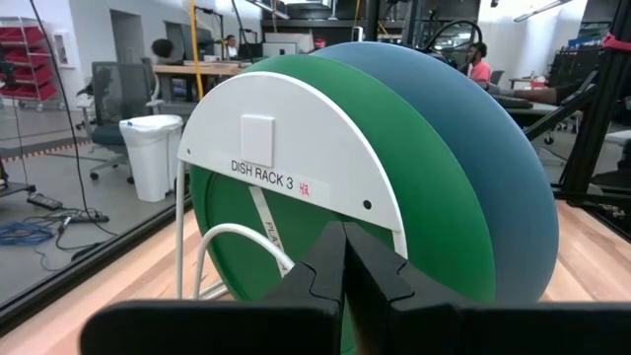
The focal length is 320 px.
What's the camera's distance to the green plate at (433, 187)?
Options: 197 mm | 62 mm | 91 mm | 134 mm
134 mm
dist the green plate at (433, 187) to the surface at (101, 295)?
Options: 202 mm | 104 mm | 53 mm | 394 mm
394 mm
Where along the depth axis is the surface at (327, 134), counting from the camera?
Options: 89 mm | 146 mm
146 mm
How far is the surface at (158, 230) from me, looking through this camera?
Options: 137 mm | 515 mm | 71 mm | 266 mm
515 mm
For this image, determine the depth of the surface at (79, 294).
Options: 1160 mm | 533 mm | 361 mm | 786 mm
361 mm
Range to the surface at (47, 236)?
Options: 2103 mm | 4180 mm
2103 mm
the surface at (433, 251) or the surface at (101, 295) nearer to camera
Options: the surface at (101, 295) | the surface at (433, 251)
the surface at (433, 251)
